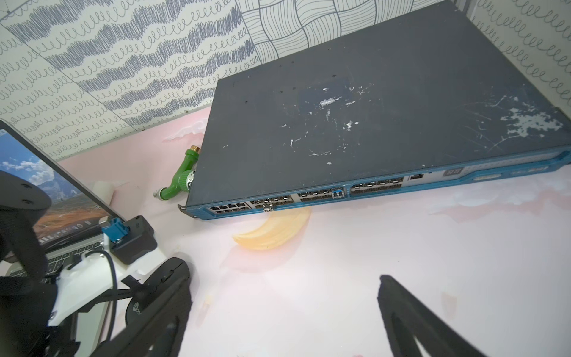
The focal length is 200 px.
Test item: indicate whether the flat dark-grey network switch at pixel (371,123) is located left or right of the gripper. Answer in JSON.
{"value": "right"}

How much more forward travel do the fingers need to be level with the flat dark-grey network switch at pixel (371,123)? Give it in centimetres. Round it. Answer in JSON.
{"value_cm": 21}

